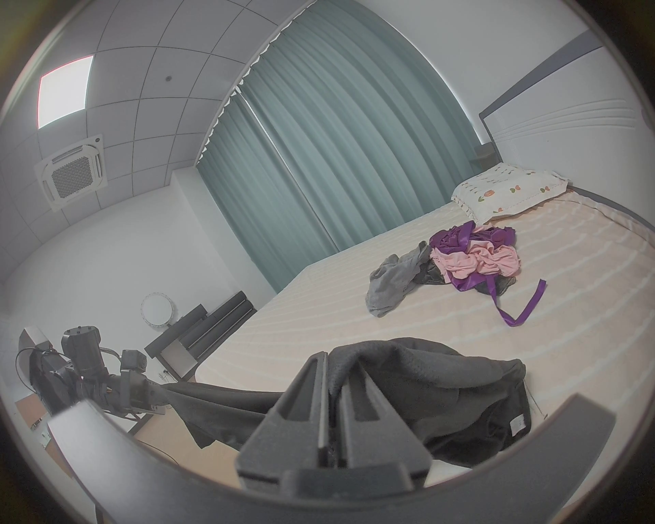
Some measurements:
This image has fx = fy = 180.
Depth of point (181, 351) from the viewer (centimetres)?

185.2

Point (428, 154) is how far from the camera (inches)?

47.6

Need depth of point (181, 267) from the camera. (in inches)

89.7

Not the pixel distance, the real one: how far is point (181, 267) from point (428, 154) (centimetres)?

344.5

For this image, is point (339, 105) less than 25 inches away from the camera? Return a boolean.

false

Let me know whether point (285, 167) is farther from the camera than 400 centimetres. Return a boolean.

false

